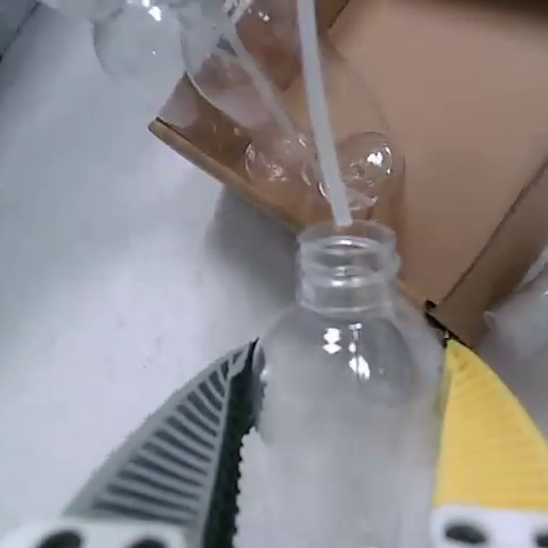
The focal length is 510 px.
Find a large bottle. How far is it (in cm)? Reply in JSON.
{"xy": [349, 425], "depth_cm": 11.5}
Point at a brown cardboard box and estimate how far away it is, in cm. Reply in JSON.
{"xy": [483, 88], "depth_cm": 21.9}
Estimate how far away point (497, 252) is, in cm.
15.9
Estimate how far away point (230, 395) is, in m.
0.111
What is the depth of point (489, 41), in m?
0.225
